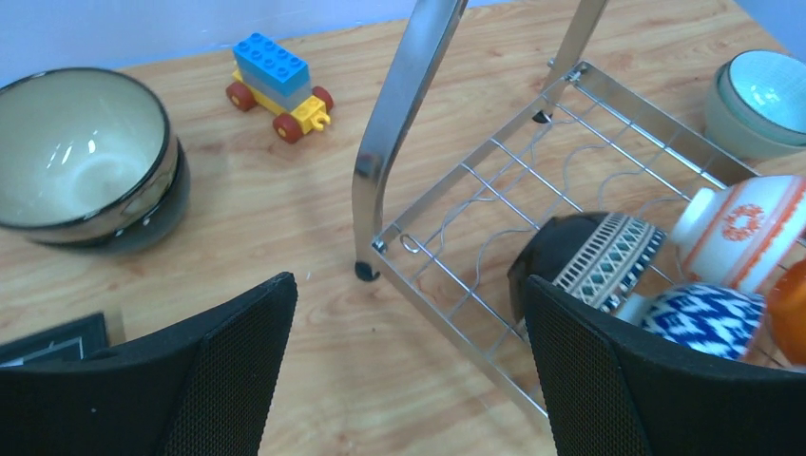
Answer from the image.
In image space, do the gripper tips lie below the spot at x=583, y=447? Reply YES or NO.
NO
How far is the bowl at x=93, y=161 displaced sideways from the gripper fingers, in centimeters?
25.3 cm to the left
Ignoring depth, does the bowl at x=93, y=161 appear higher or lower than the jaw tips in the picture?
higher
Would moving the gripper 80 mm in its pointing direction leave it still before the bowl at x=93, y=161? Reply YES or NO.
YES
